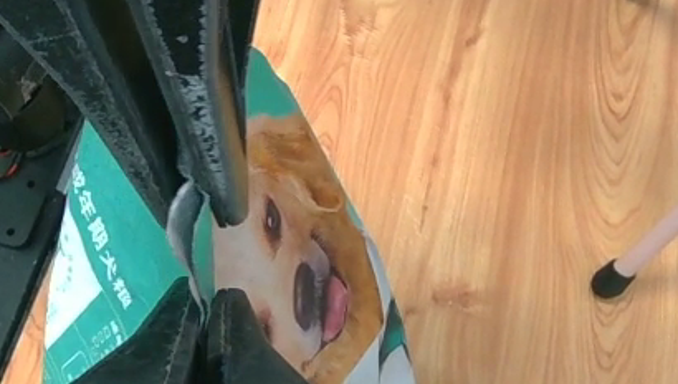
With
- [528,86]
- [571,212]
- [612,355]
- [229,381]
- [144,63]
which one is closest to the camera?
[229,381]

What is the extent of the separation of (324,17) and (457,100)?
12.8cm

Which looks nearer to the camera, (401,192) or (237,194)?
(237,194)

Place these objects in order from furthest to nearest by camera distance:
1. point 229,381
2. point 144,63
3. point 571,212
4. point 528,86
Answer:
point 528,86 > point 571,212 > point 144,63 > point 229,381

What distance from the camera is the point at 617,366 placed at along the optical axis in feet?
1.56

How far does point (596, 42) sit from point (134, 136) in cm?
52.7

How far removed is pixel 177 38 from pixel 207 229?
0.04m

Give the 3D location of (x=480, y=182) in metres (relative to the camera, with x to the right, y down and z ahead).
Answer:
(0.099, -0.006, 0.529)

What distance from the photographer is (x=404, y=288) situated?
0.49 m

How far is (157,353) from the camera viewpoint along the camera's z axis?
9.9cm

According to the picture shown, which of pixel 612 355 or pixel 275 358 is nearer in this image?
pixel 275 358

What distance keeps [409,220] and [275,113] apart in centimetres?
33.4

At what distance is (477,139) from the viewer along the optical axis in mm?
543

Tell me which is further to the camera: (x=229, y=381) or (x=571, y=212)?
(x=571, y=212)

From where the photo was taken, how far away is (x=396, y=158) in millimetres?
536

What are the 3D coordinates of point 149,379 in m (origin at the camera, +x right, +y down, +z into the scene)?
(-0.025, 0.025, 0.090)

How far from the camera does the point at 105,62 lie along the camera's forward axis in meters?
0.11

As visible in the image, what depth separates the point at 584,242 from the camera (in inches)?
20.12

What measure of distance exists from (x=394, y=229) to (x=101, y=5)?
41.9 centimetres

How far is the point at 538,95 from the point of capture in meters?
0.56

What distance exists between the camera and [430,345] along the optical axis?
0.48 meters

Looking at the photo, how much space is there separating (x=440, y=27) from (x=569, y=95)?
111mm

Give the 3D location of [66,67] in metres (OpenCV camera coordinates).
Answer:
(-0.042, -0.019, 0.105)
